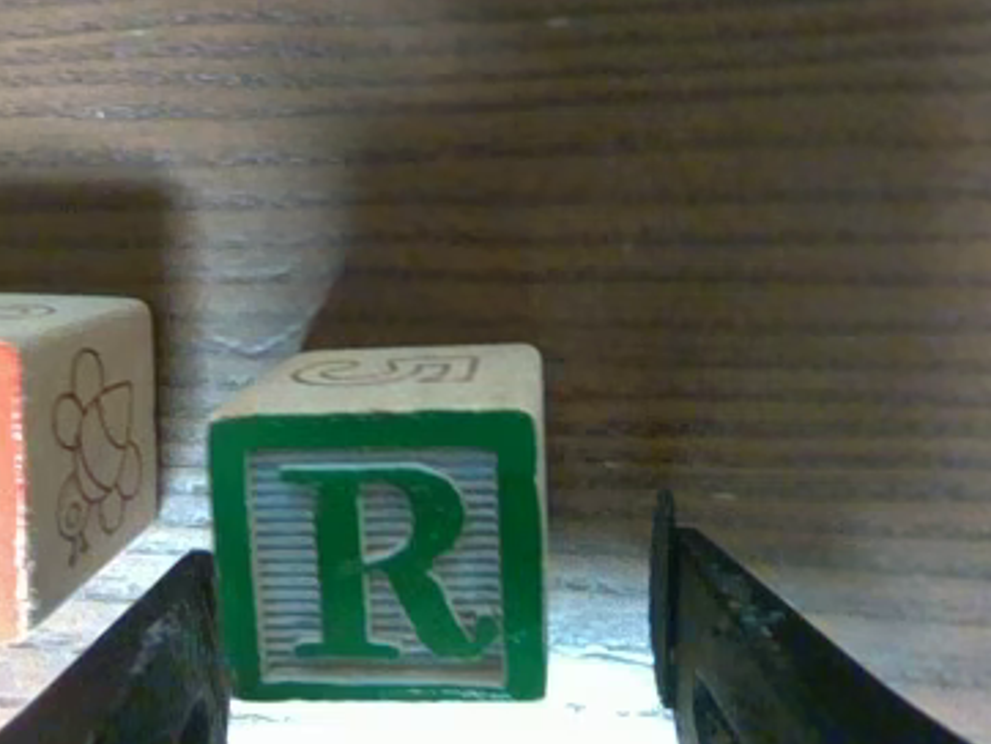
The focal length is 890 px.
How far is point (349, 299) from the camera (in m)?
0.11
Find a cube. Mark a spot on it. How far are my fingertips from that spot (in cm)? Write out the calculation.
Where the fingertips would meet: pixel (422, 625), depth ~ 9.5 cm
Cube: pixel (373, 449), depth ~ 7.7 cm
Forward = object depth - fingertip depth = 7.7 - 9.5 = -1.8 cm
Right of the fingertips ~ -0.4 cm
Down from the fingertips ~ -2.2 cm
Straight-line distance = sqrt(forward**2 + right**2 + down**2) = sqrt((-1.8)**2 + (-0.4)**2 + (-2.2)**2) = 2.9 cm
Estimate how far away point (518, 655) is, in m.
0.08
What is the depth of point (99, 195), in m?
0.11
